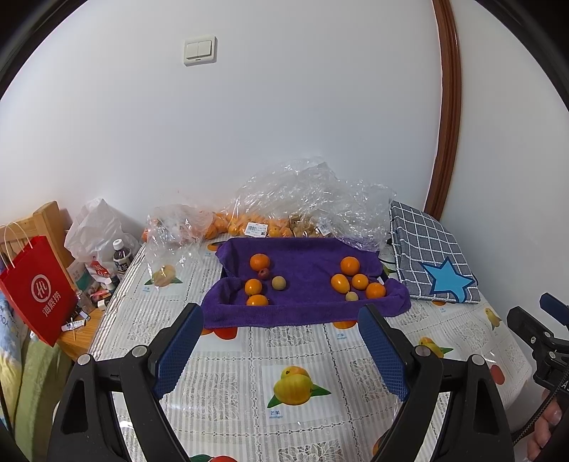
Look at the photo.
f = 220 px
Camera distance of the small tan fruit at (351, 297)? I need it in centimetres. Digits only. 38.2
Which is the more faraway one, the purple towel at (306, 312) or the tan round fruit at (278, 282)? tan round fruit
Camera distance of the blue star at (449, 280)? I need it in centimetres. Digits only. 40.9
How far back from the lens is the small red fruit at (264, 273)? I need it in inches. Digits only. 17.0
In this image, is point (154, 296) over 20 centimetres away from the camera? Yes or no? Yes.
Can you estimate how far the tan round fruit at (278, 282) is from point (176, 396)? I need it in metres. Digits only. 0.272
